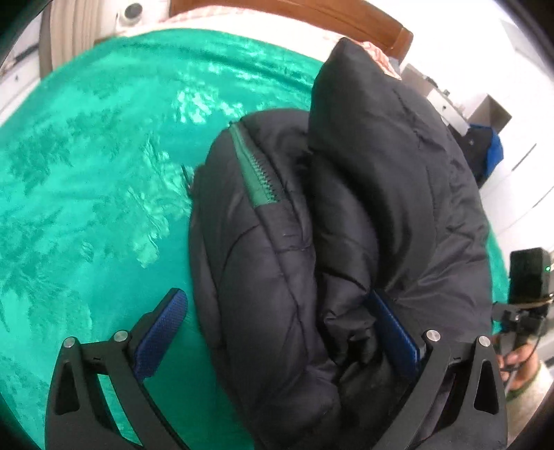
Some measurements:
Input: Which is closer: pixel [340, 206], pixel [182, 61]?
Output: pixel [340, 206]
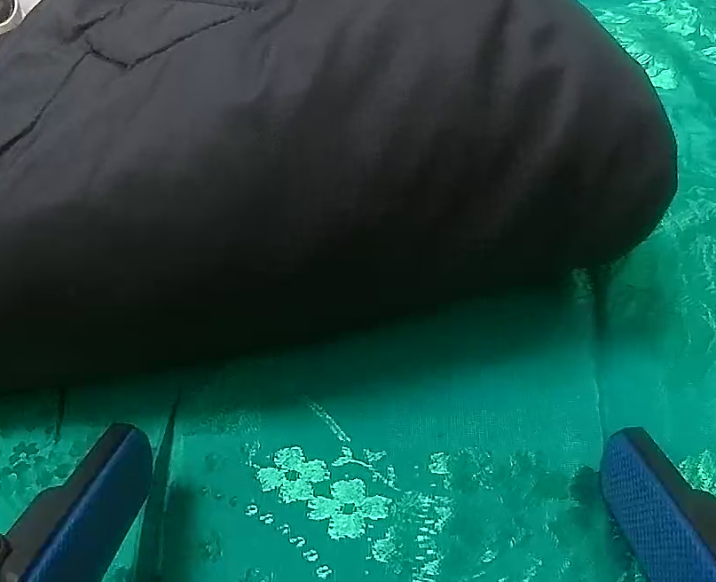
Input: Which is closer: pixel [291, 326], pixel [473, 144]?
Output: pixel [473, 144]
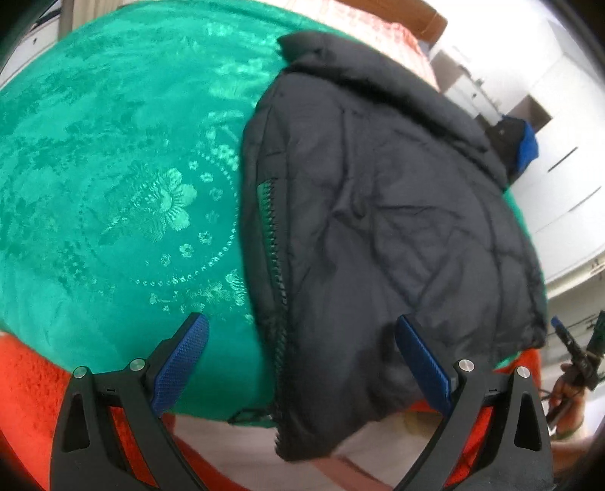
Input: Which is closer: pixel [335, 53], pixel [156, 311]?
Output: pixel [156, 311]
